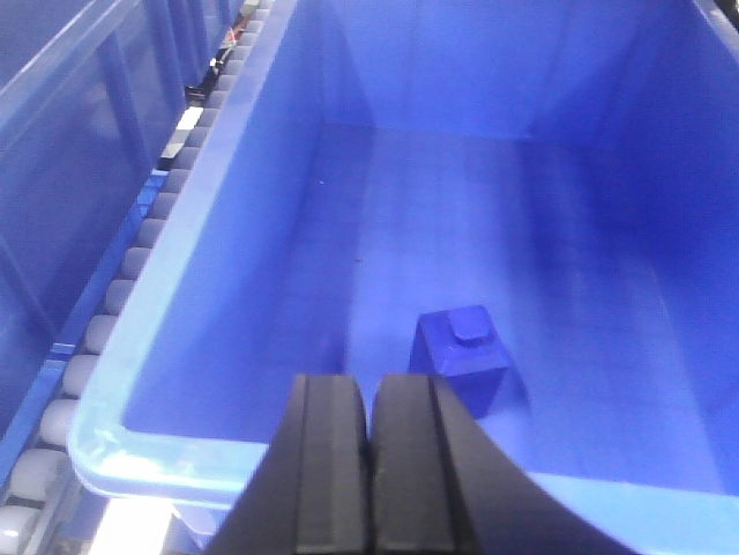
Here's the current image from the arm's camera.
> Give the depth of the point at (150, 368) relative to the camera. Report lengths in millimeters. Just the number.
209
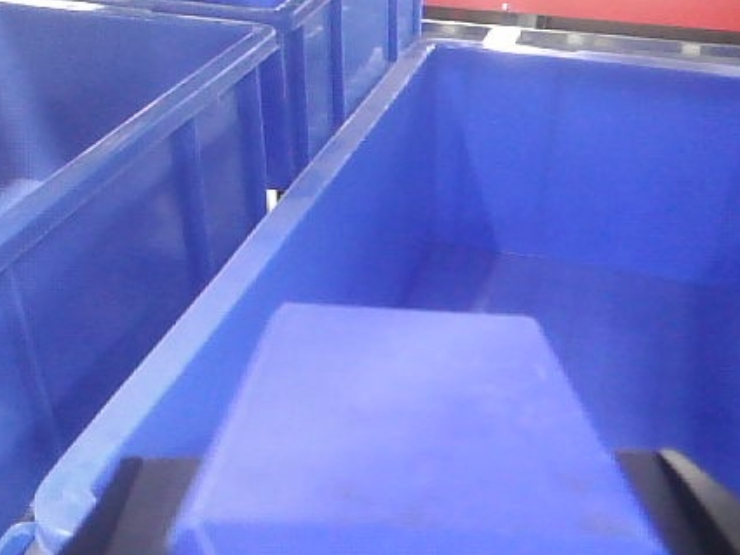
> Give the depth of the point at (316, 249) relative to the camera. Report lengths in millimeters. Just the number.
429
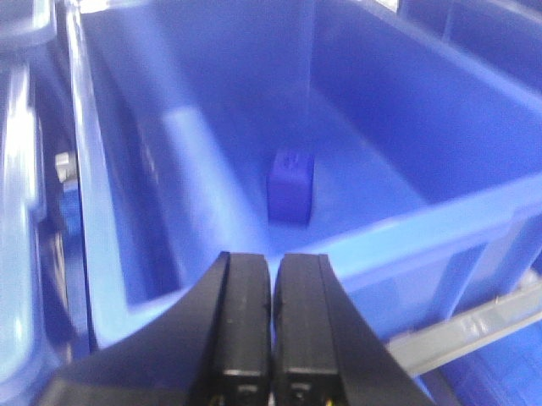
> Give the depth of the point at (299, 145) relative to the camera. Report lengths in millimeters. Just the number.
557
